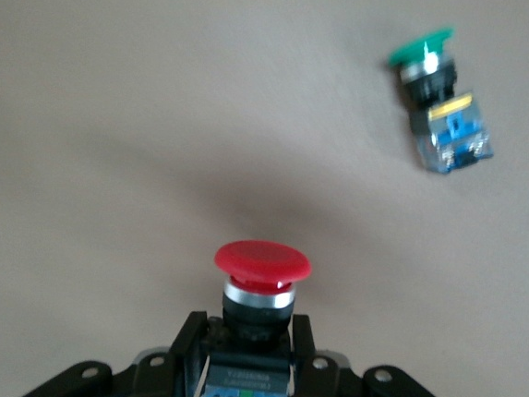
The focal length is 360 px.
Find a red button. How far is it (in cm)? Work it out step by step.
Position in the image: (263, 268)
Edges: (215, 257), (307, 276)
Span in the image = √((307 - 215)² + (276 - 257)²) = 94 px
Real span ≈ 3.7 cm
Depth = focal length × real span / span in the image = 360 × 3.7 / 94 = 14.2 cm
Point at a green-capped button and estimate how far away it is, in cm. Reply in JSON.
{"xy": [411, 54], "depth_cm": 20.6}
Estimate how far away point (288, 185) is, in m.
0.252
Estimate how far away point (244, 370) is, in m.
0.139
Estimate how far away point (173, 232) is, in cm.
26.4
